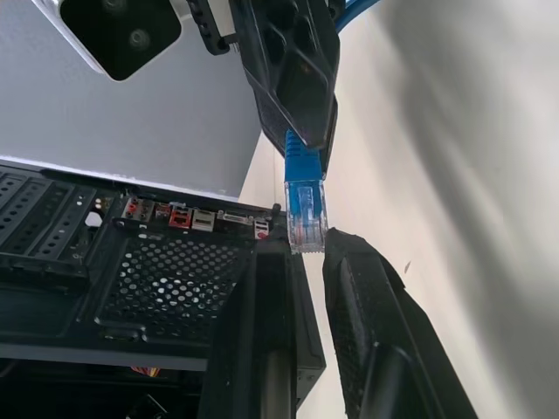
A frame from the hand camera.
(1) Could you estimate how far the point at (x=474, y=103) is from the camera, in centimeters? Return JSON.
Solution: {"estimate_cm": 14.8}
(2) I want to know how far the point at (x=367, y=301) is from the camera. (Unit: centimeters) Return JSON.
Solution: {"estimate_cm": 6.6}
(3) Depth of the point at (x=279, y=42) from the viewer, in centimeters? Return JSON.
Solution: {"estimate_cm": 8.7}
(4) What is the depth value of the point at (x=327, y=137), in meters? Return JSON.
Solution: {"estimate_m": 0.090}
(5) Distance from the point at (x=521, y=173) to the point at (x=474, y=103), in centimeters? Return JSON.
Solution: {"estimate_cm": 4.4}
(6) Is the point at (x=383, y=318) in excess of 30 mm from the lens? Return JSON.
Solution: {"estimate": true}
